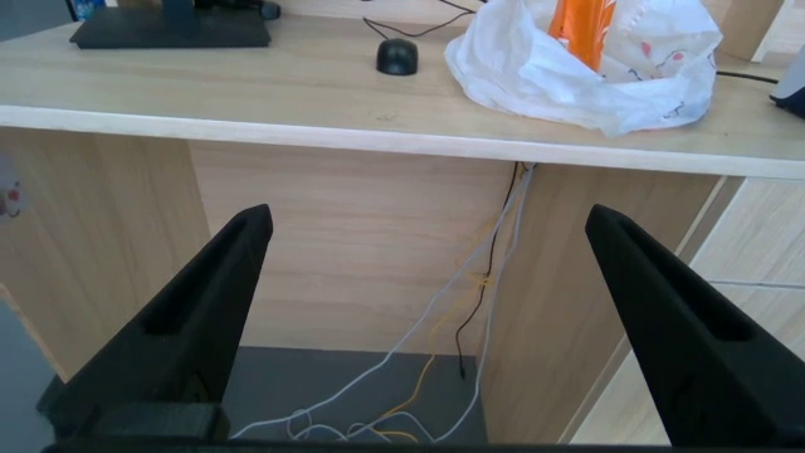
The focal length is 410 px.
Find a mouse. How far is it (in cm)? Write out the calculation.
Location: (398, 54)
Endpoints: (377, 57), (418, 57)
Size in pixels = 418 - 377 = 41 px
Physical size ~ 4.9 cm
Depth = focal length * physical size / size in pixels = 410 * 4.9 / 41 = 49.0 cm
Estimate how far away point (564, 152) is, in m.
0.387
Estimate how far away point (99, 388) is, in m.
0.068
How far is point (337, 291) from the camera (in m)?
1.133
